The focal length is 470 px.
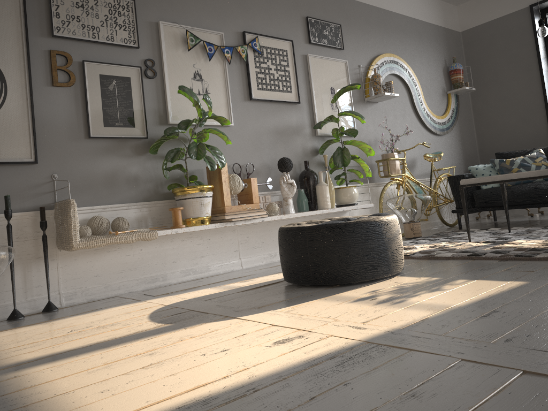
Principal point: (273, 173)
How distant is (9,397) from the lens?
1358mm

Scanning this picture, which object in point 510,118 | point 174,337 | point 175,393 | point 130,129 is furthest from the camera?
point 510,118

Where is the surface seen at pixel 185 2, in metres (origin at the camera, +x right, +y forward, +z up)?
(-0.70, 3.78, 1.36)

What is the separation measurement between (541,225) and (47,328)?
434 cm

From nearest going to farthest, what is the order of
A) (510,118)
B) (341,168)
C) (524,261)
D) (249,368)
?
(249,368), (524,261), (341,168), (510,118)

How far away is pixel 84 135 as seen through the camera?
3135mm

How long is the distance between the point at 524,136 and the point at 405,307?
5104mm

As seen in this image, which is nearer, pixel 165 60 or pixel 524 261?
pixel 524 261

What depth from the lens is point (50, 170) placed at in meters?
2.97

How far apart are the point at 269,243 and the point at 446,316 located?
7.90 ft

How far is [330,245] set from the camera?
250 cm

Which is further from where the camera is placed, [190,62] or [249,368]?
[190,62]

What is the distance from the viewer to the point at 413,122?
565 cm

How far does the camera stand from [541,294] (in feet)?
6.10

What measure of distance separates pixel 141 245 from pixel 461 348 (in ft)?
7.95

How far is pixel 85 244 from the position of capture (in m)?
2.75

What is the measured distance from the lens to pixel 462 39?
21.9 ft

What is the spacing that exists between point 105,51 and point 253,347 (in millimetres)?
2497

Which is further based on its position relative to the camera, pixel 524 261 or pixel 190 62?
pixel 190 62

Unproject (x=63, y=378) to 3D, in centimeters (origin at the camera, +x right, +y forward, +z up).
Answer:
(-66, 148, -64)

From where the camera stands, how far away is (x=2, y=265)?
2403 millimetres

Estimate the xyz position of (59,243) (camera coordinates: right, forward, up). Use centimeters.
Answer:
(-129, 286, -42)

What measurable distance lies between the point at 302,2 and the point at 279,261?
253 cm
